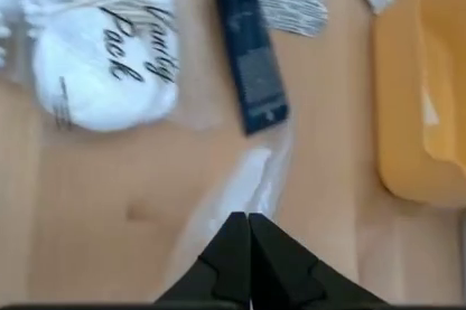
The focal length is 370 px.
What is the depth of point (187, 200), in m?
0.22
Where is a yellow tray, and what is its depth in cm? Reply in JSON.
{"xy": [458, 103], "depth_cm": 37.2}
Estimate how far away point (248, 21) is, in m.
0.23
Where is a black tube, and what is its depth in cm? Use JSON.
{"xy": [251, 53], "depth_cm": 23.9}
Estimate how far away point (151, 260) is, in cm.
20.6
